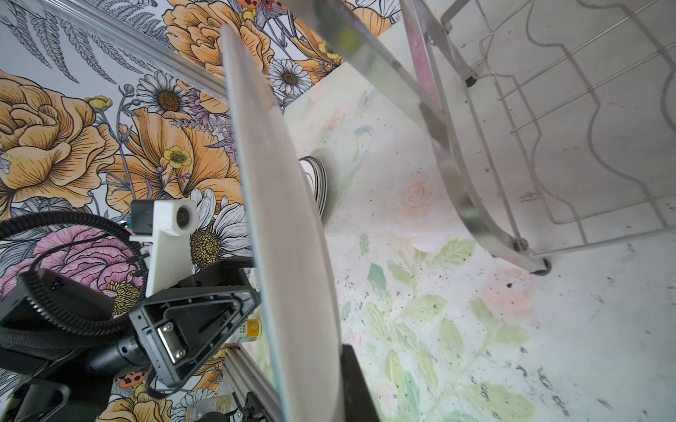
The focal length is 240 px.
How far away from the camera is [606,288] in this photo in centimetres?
18.4

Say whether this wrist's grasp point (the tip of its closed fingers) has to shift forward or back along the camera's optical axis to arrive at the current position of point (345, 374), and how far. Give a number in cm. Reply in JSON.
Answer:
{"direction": "back", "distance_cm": 2.1}

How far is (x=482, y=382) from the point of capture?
232mm

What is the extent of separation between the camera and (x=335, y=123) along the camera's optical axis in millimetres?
534

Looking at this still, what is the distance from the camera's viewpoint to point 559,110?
0.753ft

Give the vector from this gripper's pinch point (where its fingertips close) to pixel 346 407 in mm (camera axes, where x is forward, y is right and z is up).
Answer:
(-32, 5, 5)

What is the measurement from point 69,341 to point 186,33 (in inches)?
25.68

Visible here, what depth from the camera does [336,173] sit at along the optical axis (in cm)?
49.0

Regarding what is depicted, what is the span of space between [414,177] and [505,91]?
0.13m

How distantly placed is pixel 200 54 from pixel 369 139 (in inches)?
21.11

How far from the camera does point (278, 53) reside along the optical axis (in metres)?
0.58

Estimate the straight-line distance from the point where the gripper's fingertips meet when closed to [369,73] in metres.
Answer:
0.13

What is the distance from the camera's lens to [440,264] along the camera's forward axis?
0.29m

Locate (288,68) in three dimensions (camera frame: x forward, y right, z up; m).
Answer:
(0.618, -0.111, 0.380)

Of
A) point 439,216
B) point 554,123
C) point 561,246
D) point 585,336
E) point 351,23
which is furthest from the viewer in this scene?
point 439,216

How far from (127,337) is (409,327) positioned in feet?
0.99

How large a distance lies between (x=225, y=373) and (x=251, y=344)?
0.19 metres

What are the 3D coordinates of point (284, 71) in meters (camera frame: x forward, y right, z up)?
(0.632, -0.126, 0.381)

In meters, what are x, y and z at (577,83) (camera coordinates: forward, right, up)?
(0.224, 0.232, 0.125)

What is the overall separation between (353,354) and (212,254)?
73.3 centimetres

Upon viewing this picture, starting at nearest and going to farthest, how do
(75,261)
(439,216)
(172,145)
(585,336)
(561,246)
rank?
1. (585,336)
2. (561,246)
3. (439,216)
4. (75,261)
5. (172,145)

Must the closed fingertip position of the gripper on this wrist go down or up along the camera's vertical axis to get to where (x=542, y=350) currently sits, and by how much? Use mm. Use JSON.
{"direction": "down", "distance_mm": 52}

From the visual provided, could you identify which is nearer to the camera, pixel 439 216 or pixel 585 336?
pixel 585 336

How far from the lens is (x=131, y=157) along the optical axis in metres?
0.60

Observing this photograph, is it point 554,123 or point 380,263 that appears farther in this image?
point 380,263

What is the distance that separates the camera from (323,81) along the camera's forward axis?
61.6 centimetres
